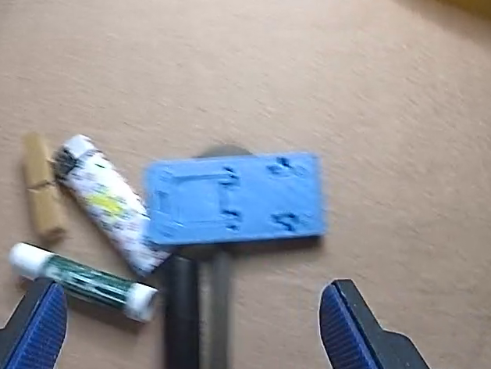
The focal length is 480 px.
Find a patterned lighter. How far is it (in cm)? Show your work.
Pixel: (106, 203)
Edges: (92, 221), (131, 187)
Apparent size = sqrt((131 - 92)^2 + (221 - 187)^2) = 52 px
Actual size ≈ 2.4 cm
Depth = focal length * actual size / apparent size = 480 * 2.4 / 52 = 22.2 cm
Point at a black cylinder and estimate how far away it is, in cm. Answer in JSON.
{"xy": [180, 318], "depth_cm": 18.8}
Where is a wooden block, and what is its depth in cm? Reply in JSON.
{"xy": [43, 184], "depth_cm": 23.1}
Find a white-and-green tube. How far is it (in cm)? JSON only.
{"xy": [83, 282], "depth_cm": 20.1}
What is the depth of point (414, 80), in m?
0.236
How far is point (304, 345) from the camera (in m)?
0.187
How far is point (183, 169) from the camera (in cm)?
21.2
